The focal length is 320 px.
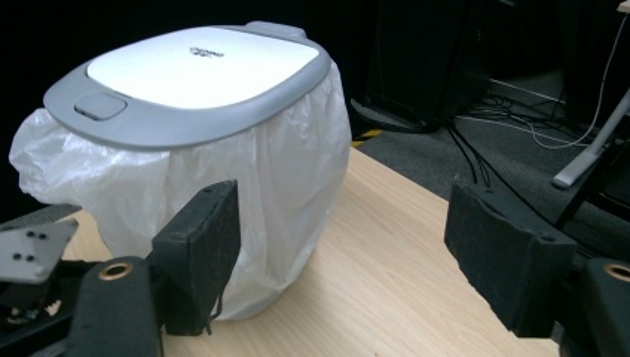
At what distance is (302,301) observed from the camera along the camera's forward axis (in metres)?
0.373

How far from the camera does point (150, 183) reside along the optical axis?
0.194 m

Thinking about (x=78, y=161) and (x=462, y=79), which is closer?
(x=78, y=161)

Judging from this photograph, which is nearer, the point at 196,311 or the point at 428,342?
the point at 196,311

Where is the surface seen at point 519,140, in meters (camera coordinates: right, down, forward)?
(1.107, -0.203, 1.735)

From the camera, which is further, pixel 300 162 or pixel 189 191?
pixel 300 162

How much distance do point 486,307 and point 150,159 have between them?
0.378 m

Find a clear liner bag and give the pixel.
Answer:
(283, 194)

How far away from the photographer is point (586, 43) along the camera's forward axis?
5.248 ft

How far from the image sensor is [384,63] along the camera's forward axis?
174.7 cm

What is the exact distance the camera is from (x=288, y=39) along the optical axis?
1.027 ft

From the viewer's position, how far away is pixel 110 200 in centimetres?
19.8

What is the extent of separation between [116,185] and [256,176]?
0.083 metres

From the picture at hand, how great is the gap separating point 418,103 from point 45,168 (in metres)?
1.727

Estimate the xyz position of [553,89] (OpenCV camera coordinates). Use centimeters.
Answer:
(141.4, -52.1, 189.5)

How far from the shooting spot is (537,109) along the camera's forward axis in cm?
198.4

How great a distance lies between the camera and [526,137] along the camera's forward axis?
5.774 ft

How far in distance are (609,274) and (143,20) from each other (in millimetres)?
1267
